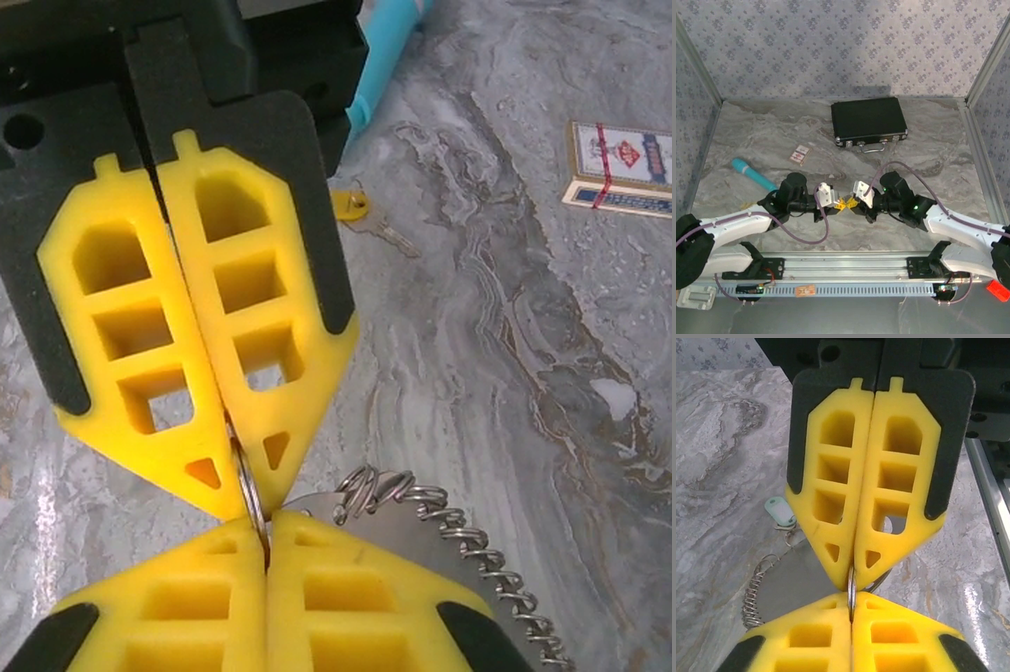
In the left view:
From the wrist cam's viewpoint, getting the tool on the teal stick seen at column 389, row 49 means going up.
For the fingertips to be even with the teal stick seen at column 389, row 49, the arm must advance thirty-six centimetres.
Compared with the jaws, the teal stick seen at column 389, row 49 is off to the right.
